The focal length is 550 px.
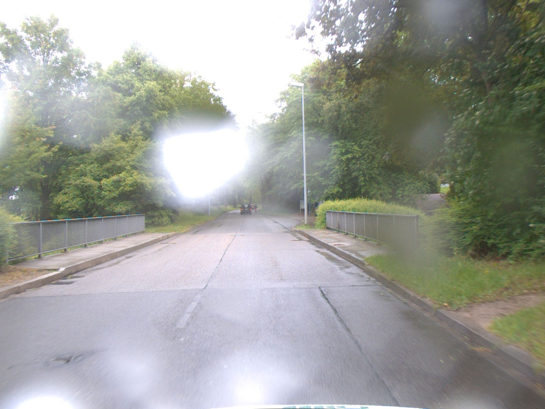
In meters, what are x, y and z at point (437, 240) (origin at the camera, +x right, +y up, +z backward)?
(3.91, -0.82, -12.87)

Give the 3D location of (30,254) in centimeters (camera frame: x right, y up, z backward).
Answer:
(-638, -124, -1479)

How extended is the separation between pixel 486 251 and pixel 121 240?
16.9 meters

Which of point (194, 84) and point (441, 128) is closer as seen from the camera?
point (441, 128)

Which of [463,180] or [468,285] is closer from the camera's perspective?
[468,285]

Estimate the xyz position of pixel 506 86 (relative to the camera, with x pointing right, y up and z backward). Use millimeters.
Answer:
(4451, 2143, -10260)

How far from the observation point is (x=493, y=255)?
37.3 feet

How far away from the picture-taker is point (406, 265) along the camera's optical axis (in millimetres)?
10910

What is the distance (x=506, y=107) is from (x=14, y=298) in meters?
9.38

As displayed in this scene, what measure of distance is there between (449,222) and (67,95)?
26.5m

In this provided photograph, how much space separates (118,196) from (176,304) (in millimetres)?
23646

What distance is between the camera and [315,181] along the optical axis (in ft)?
124

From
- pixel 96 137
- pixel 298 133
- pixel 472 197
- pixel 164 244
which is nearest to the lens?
pixel 472 197

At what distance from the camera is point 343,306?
8.36 metres

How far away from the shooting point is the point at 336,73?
1445 cm

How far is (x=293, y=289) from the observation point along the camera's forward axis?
32.4ft

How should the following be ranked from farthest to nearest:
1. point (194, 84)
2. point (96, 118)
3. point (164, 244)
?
point (194, 84), point (96, 118), point (164, 244)

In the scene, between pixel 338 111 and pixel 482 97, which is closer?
pixel 482 97

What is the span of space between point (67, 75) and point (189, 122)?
13.2m

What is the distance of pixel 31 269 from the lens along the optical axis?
13176mm

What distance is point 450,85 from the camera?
1435 centimetres

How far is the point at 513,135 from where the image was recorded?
9.76 m

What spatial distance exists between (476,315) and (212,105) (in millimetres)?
44493
